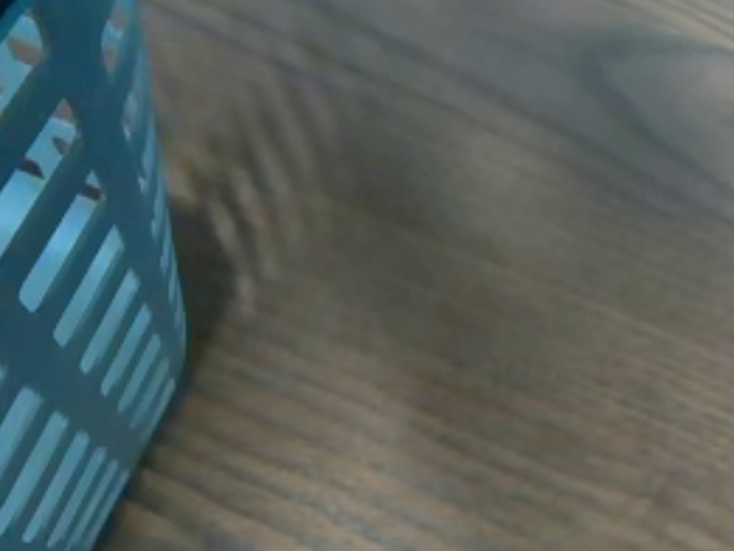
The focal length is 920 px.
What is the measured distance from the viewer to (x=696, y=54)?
409mm

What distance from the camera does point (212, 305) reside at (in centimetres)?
36.2

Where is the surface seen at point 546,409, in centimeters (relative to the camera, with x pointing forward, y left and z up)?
(35.0, -7.0, -5.2)

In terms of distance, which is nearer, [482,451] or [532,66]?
[482,451]

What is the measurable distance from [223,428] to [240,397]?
0.013 metres

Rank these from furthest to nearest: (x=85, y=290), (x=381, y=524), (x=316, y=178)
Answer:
(x=316, y=178) → (x=381, y=524) → (x=85, y=290)

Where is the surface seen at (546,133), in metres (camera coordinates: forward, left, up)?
(0.392, -0.078, 0.062)

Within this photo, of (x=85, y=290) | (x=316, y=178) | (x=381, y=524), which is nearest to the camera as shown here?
(x=85, y=290)

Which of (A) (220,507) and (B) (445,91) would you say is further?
(B) (445,91)

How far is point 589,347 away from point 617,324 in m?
0.016

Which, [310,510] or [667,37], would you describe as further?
[667,37]

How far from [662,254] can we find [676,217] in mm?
19

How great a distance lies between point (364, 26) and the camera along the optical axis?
40.8 cm

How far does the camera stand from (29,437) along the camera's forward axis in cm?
22.7

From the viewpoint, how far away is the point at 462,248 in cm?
37.3

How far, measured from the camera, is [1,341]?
0.190 m

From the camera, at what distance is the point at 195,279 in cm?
36.6

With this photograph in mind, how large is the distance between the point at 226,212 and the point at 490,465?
14.2cm

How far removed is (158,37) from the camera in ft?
1.319

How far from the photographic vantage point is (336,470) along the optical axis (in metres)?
0.341

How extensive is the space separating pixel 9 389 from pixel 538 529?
7.91 inches

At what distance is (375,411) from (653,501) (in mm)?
113

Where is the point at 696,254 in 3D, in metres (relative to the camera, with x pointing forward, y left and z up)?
(0.374, -0.140, 0.010)
